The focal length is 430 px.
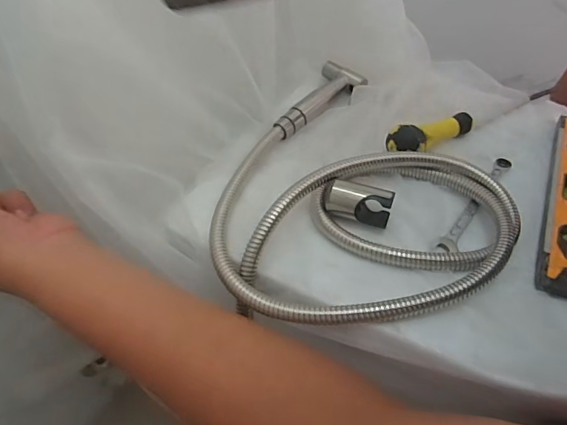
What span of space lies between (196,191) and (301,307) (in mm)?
148

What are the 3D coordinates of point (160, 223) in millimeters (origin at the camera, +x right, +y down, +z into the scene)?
(-98, 9, 347)

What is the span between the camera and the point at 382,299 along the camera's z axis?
314mm

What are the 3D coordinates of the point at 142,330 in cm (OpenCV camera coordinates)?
(-8.8, 7.4, 27.3)

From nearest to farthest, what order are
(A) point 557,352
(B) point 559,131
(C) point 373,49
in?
(A) point 557,352, (B) point 559,131, (C) point 373,49

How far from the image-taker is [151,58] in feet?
1.064

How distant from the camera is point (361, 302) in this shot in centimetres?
31.2

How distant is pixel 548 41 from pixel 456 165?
0.454m

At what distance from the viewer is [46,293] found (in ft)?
0.909

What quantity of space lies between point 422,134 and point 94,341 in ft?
1.042

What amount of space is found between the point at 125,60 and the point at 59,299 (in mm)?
170

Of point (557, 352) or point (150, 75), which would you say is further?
point (150, 75)

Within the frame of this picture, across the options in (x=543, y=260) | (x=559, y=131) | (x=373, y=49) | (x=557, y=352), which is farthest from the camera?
(x=373, y=49)

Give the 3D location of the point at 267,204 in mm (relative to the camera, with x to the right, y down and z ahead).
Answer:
(-15, -7, 388)

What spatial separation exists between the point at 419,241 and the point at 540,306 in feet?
0.315

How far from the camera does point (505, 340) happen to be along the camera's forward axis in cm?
28.6

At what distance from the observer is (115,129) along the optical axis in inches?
12.79

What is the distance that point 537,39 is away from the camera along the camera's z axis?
0.681m

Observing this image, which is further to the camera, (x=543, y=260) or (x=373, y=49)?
(x=373, y=49)

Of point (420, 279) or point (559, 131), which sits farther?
point (559, 131)

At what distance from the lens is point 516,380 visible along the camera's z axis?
0.269 metres

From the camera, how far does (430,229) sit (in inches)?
14.17

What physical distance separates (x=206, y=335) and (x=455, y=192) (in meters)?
0.251
